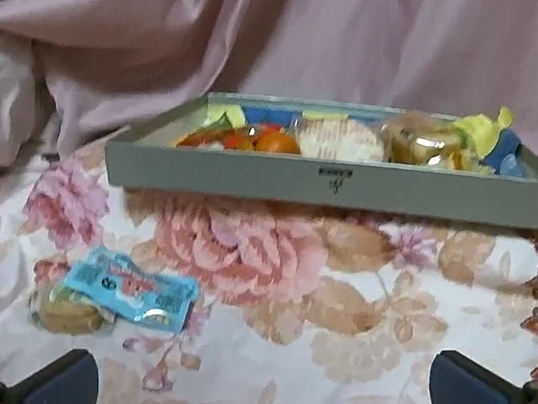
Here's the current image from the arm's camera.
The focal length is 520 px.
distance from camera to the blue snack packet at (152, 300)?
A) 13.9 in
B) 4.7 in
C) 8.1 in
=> A
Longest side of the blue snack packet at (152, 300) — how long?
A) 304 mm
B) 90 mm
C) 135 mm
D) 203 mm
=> B
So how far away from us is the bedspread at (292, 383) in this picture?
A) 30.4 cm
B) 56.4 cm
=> A
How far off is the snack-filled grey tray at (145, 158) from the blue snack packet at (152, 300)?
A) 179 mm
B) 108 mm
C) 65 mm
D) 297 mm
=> B
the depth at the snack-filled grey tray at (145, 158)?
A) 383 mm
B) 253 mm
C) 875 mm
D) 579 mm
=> A
